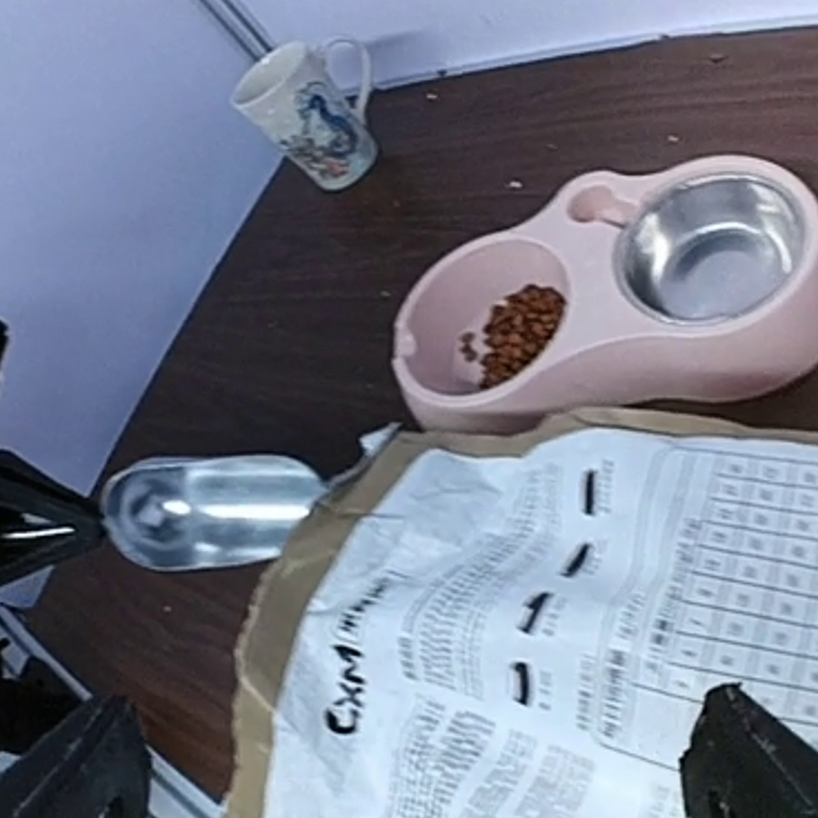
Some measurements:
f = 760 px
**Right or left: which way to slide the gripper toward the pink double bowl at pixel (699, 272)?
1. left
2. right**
2.

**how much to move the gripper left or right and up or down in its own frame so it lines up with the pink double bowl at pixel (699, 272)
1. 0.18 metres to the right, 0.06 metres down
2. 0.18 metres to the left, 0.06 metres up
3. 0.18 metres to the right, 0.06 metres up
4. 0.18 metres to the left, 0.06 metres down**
1.

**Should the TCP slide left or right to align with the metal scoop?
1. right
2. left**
2.

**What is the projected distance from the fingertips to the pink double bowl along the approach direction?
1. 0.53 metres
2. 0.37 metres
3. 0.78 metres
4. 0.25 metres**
2.

